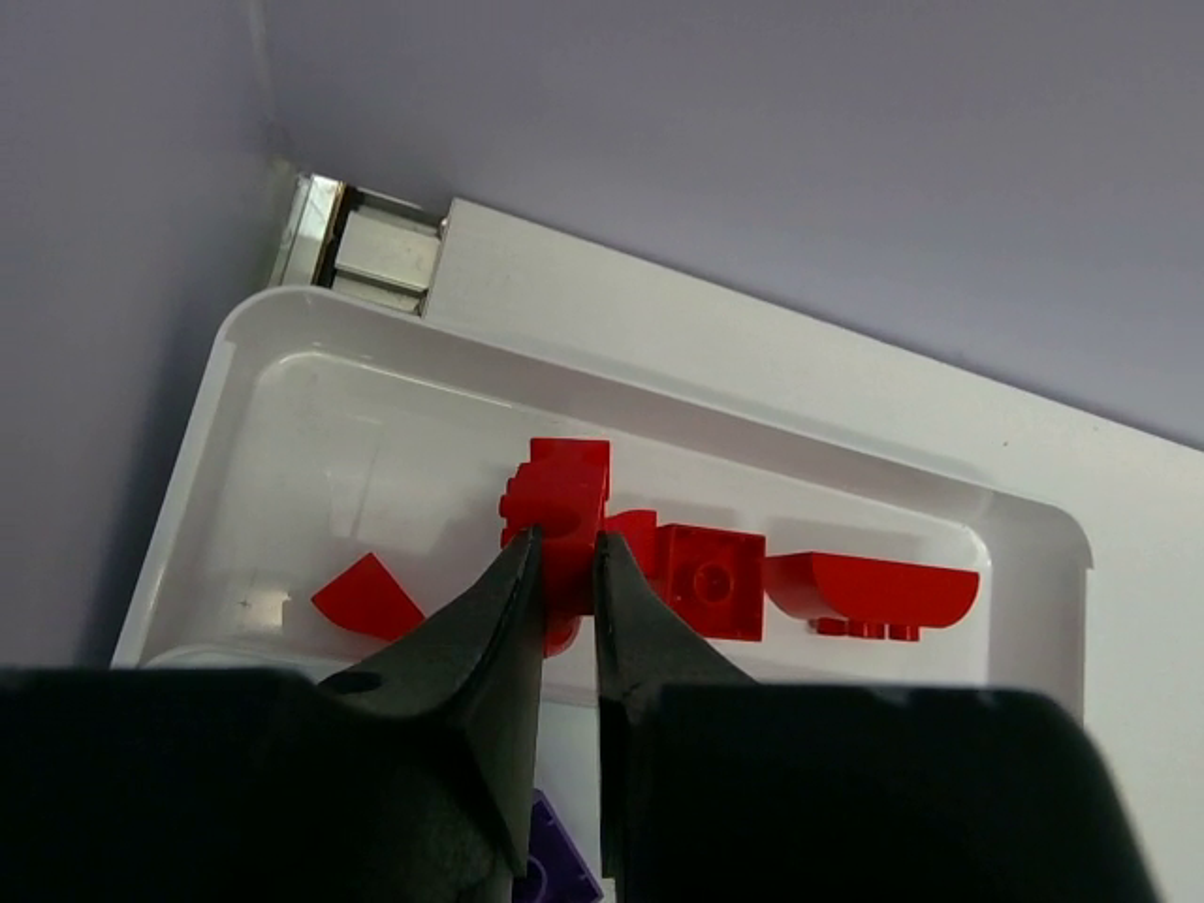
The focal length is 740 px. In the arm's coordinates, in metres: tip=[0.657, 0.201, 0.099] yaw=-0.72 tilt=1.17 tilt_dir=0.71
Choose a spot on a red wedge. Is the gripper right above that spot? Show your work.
Red wedge: pixel (367, 599)
Going straight down, the gripper lands at: (570, 543)
Error right in the image ≈ -0.038 m
Error up in the image ≈ -0.008 m
Image right, in the arm's axes = (cos(yaw), sin(yaw)) = (cos(-0.72), sin(-0.72)) = (0.752, -0.659)
Image up, in the arm's axes = (-sin(yaw), cos(yaw)) = (0.659, 0.752)
Move = error right × image right + error up × image up = -0.038 × (0.752, -0.659) + (-0.008) × (0.659, 0.752) = (-0.034, 0.019) m
New position = tip + move = (0.657, 0.201) + (-0.034, 0.019) = (0.623, 0.220) m
Length of the move = √((-0.034)² + 0.019²) = 0.039 m
Lined up (within 0.02 m)? 0.039 ≥ 0.02, so no
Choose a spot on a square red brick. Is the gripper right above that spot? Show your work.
Square red brick: pixel (712, 572)
Going straight down, the gripper lands at: (570, 543)
Error right in the image ≈ 0.059 m
Error up in the image ≈ 0.003 m
Image right, in the arm's axes = (cos(yaw), sin(yaw)) = (cos(-0.72), sin(-0.72)) = (0.752, -0.659)
Image up, in the arm's axes = (-sin(yaw), cos(yaw)) = (0.659, 0.752)
Move = error right × image right + error up × image up = 0.059 × (0.752, -0.659) + 0.003 × (0.659, 0.752) = (0.046, -0.037) m
New position = tip + move = (0.657, 0.201) + (0.046, -0.037) = (0.703, 0.164) m
Length of the move = √(0.046² + (-0.037)²) = 0.059 m
Lined up (within 0.02 m)? 0.059 ≥ 0.02, so no
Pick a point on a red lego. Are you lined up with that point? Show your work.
Red lego: pixel (563, 495)
Going straight down, the gripper lands at: (570, 543)
Error right in the image ≈ -0.003 m
Error up in the image ≈ 0.008 m
Image right, in the arm's axes = (cos(yaw), sin(yaw)) = (cos(-0.72), sin(-0.72)) = (0.752, -0.659)
Image up, in the arm's axes = (-sin(yaw), cos(yaw)) = (0.659, 0.752)
Move = error right × image right + error up × image up = -0.003 × (0.752, -0.659) + 0.008 × (0.659, 0.752) = (0.003, 0.008) m
New position = tip + move = (0.657, 0.201) + (0.003, 0.008) = (0.660, 0.209) m
Length of the move = √(0.003² + 0.008²) = 0.009 m
Lined up (within 0.02 m)? 0.009 < 0.02, so yes
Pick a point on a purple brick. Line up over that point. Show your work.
Purple brick: pixel (555, 858)
Going straight down, the gripper lands at: (570, 543)
Error right in the image ≈ 0.013 m (measured parallel to the ground, though from here the point appears left of the landing spot)
Error up in the image ≈ -0.072 m
Image right, in the arm's axes = (cos(yaw), sin(yaw)) = (cos(-0.72), sin(-0.72)) = (0.752, -0.659)
Image up, in the arm's axes = (-sin(yaw), cos(yaw)) = (0.659, 0.752)
Move = error right × image right + error up × image up = 0.013 × (0.752, -0.659) + (-0.072) × (0.659, 0.752) = (-0.038, -0.063) m
New position = tip + move = (0.657, 0.201) + (-0.038, -0.063) = (0.619, 0.138) m
Length of the move = √((-0.038)² + (-0.063)²) = 0.074 m
Already lined up (within 0.02 m)? 0.074 ≥ 0.02, so no
